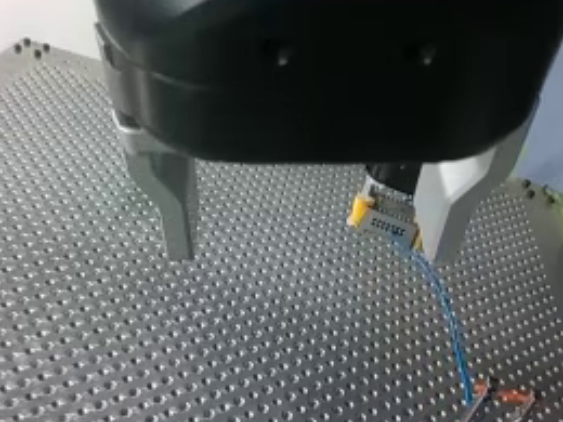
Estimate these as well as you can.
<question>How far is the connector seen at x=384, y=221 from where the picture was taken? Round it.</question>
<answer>I'd say 54 centimetres.</answer>
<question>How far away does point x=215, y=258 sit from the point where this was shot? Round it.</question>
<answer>Approximately 67 centimetres.</answer>
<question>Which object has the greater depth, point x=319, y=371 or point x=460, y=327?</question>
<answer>Point x=460, y=327.</answer>
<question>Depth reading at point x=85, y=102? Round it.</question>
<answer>Roughly 87 centimetres from the viewpoint.</answer>
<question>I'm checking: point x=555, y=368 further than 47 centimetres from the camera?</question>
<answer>Yes</answer>
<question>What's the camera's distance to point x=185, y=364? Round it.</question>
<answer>That's 54 centimetres.</answer>
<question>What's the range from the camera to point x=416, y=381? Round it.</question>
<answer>59 centimetres.</answer>
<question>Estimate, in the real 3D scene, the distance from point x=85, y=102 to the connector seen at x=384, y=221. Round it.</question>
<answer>About 50 centimetres.</answer>
